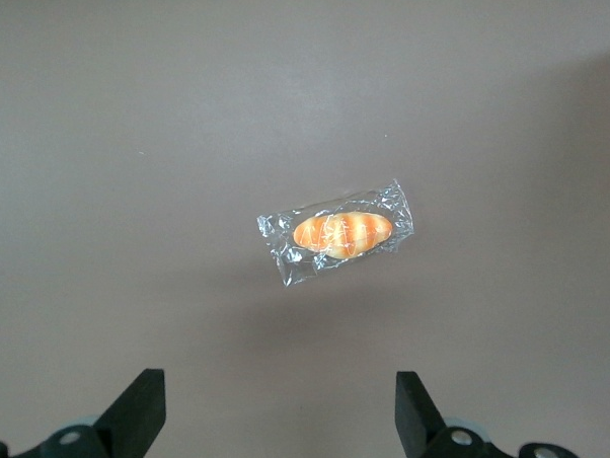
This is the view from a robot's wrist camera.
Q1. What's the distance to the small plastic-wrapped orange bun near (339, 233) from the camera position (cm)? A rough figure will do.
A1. 51 cm.

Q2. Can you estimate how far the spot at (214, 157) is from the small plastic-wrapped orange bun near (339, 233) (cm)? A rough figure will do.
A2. 20 cm.

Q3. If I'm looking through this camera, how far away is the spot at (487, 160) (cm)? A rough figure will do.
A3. 54 cm.

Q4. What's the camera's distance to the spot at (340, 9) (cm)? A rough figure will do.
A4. 51 cm.

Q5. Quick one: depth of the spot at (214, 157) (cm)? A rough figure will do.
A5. 53 cm.

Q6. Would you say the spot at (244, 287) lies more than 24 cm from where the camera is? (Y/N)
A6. Y.

